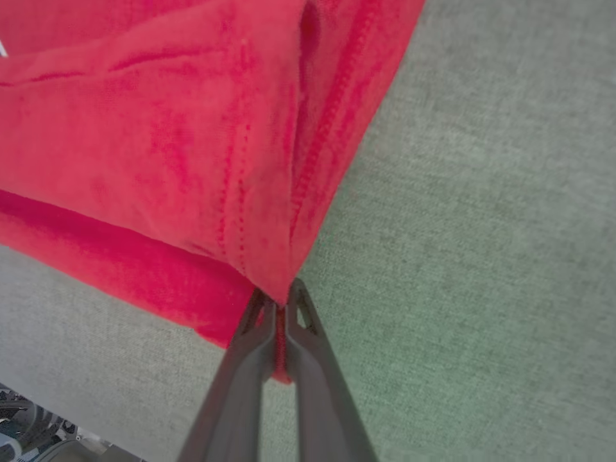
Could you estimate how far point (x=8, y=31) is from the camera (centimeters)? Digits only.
10.9
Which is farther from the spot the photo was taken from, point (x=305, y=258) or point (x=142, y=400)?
point (x=142, y=400)
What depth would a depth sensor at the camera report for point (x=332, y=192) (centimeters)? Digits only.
10.0
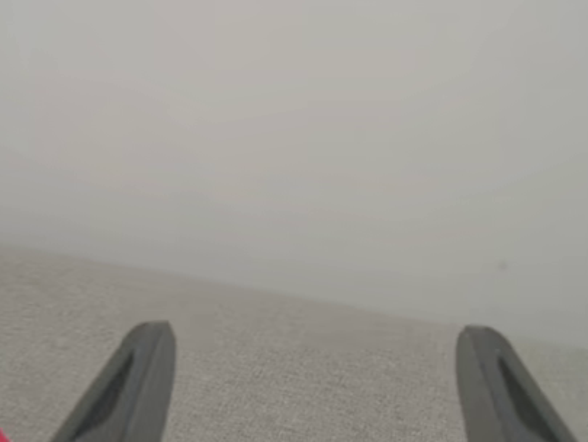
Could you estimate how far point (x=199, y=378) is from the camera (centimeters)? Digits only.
35.5
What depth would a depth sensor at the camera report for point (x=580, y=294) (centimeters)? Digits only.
64.2
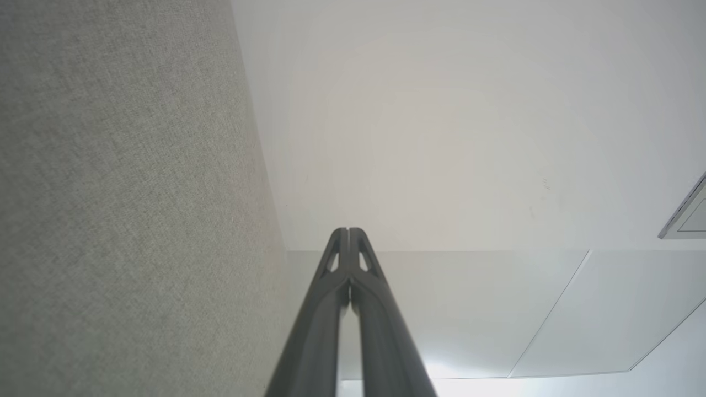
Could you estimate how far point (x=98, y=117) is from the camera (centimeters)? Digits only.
13.5
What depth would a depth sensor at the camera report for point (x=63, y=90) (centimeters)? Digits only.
11.7
